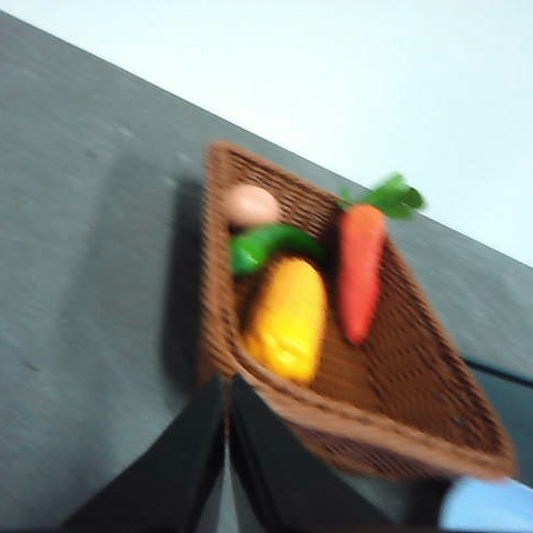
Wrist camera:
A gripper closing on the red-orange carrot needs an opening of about 3 cm.
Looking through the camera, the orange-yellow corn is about 29 cm away.
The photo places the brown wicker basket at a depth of 35 cm.
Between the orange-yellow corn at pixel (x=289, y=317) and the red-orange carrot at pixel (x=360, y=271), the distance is 15 cm.
